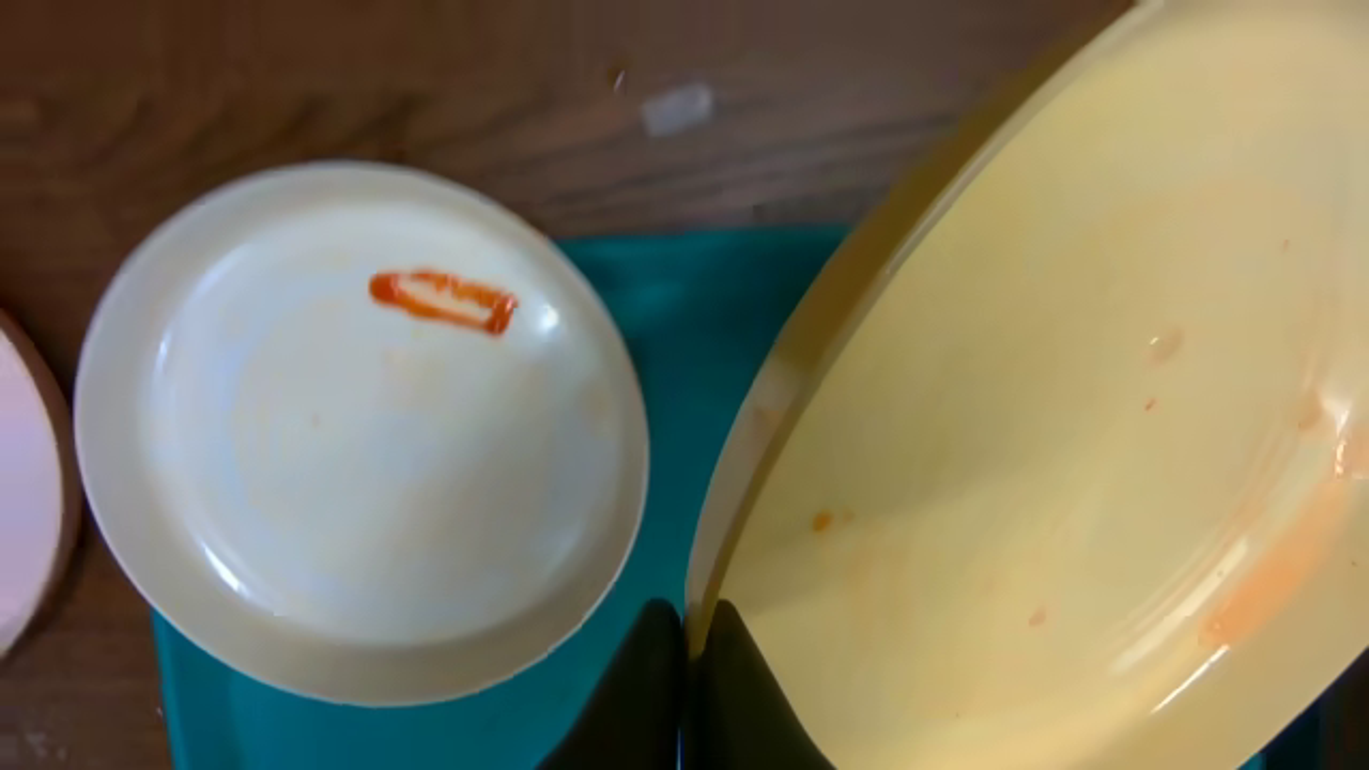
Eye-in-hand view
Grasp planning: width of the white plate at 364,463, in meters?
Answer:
0.190m
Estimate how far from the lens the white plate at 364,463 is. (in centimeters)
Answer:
25.7cm
